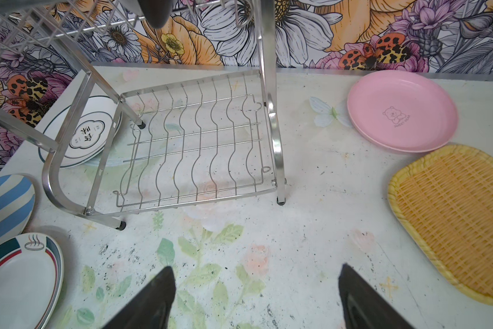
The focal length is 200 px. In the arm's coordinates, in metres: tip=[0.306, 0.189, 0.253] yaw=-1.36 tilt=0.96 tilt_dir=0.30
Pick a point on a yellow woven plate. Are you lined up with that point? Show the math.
Yellow woven plate: pixel (473, 222)
Spot straight below the gripper: (273, 274)
Error right in the picture ≈ 0.308 m
Error up in the picture ≈ 0.064 m
Picture right, in the arm's axes = (cos(yaw), sin(yaw)) = (cos(-1.36), sin(-1.36)) = (0.209, -0.978)
Picture up, in the arm's axes = (-sin(yaw), cos(yaw)) = (0.978, 0.209)
Move = error right · picture right + error up · picture up = 0.308 · (0.209, -0.978) + 0.064 · (0.978, 0.209) = (0.127, -0.288) m
New position = tip + move = (0.306, 0.189) + (0.127, -0.288) = (0.433, -0.099) m
Distance to move = √(0.127² + (-0.288)²) = 0.315 m
Lined up (within 0.02 m)? 0.315 ≥ 0.02, so no
